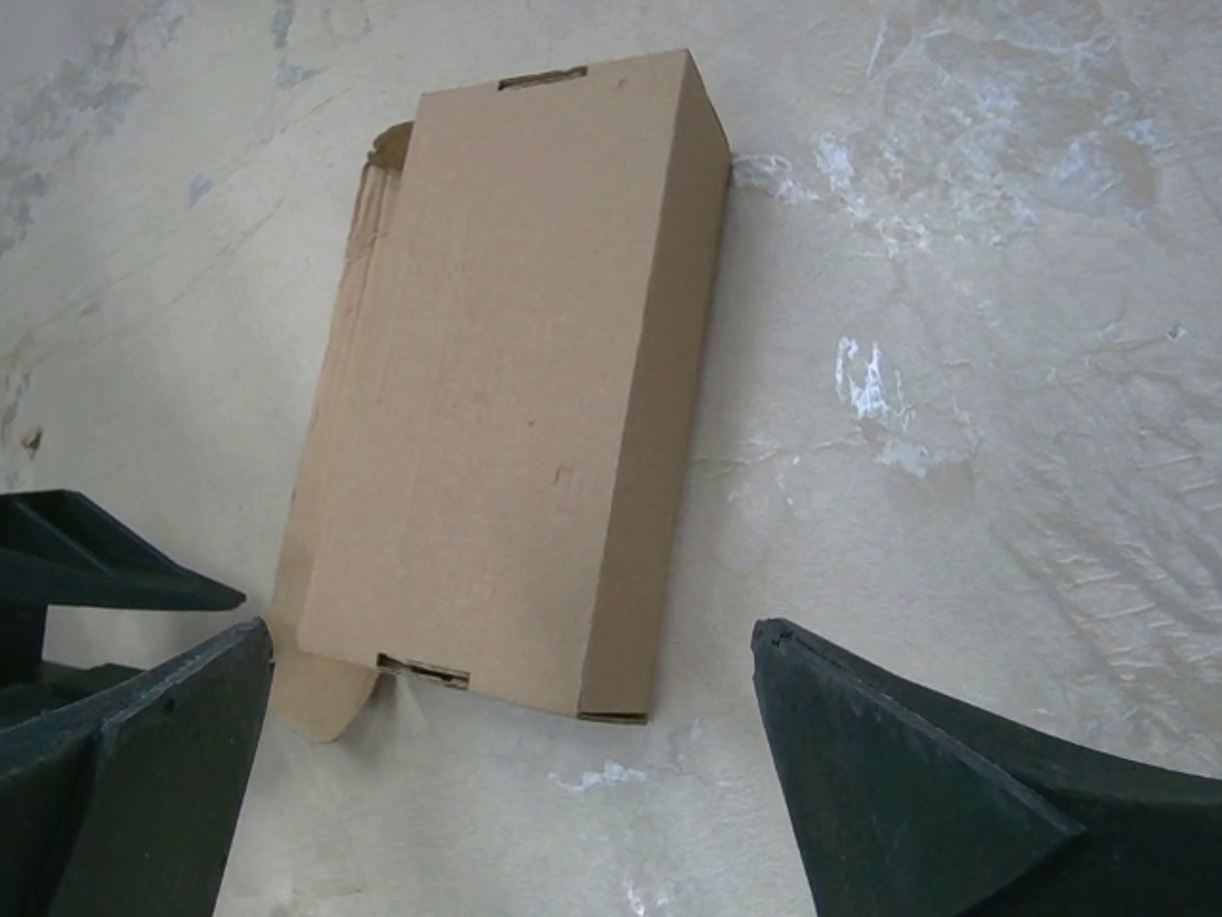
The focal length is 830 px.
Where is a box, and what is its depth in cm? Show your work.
Pixel: (505, 409)
Endpoints: (460, 687), (551, 73)
Span in the image = √((551 - 460)² + (687 - 73)²) = 621 px
Actual span ≈ 17.8 cm
Distance from the camera = focal length × actual span / span in the image = 830 × 17.8 / 621 = 23.8 cm
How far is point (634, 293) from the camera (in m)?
0.214
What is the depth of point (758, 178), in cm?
26.4
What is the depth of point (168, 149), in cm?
42.9
